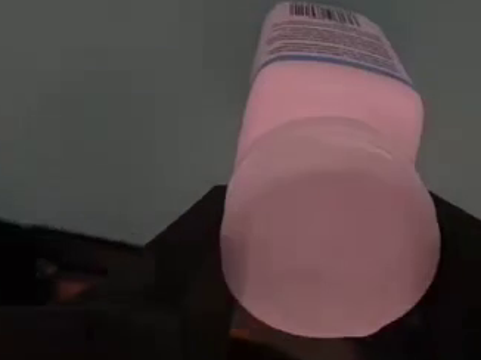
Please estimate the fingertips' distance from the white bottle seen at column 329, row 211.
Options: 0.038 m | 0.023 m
0.038 m

